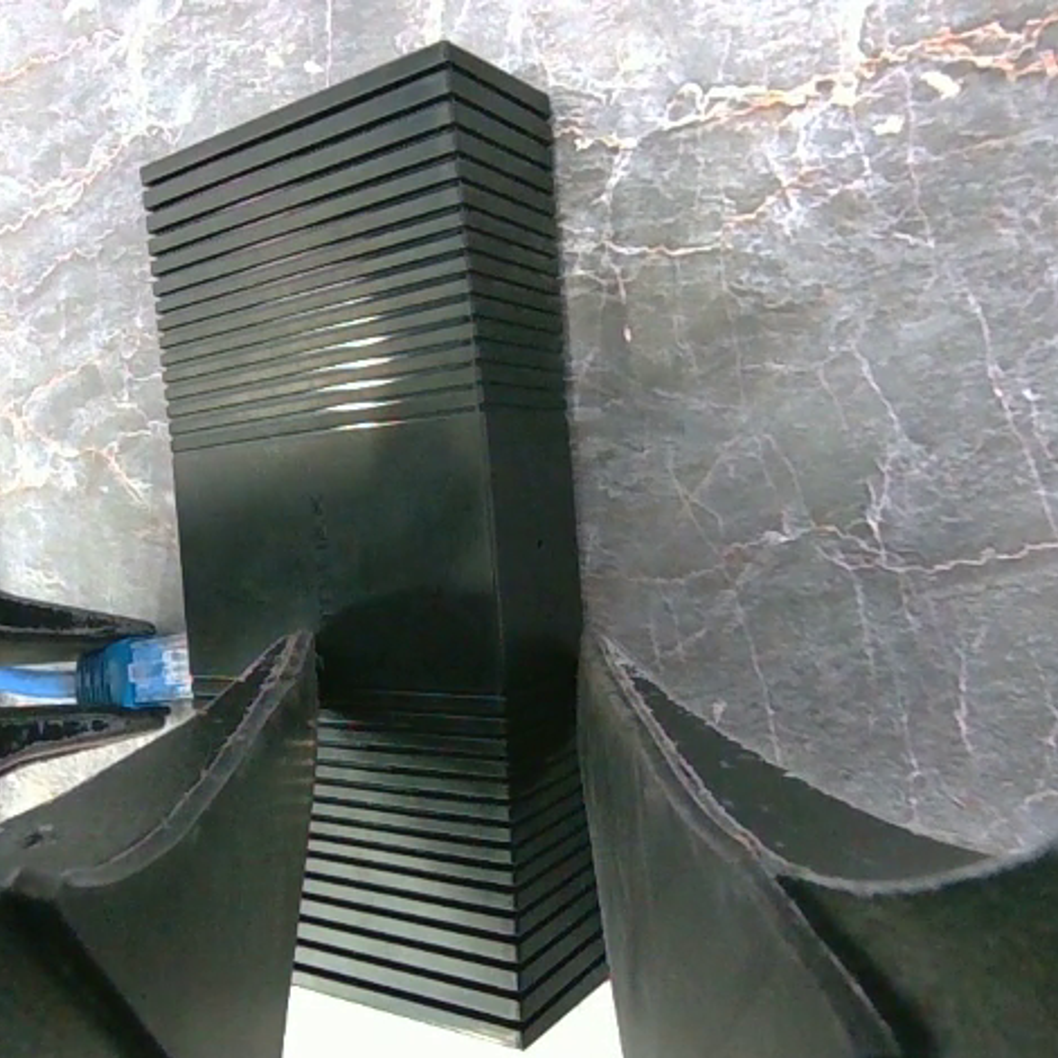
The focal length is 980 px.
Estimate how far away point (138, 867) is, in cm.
6.4
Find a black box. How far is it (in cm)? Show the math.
Pixel: (352, 338)
Opposite edges: (343, 81), (403, 1011)
Size in the image = √((403 − 343)² + (1011 − 81)²) = 932 px
True size ≈ 14.0 cm
Distance = focal length × true size / size in the image = 980 × 14.0 / 932 = 14.7 cm
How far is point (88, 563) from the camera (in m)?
0.23
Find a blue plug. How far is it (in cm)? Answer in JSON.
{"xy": [133, 669], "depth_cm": 19.4}
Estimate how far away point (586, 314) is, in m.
0.15
